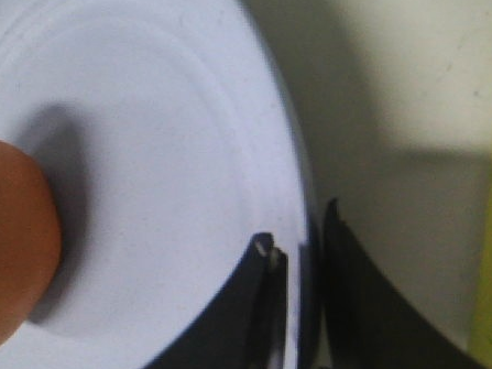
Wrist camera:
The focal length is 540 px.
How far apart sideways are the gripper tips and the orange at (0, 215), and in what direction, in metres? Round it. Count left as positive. 0.09
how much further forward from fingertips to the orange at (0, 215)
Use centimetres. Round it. 4
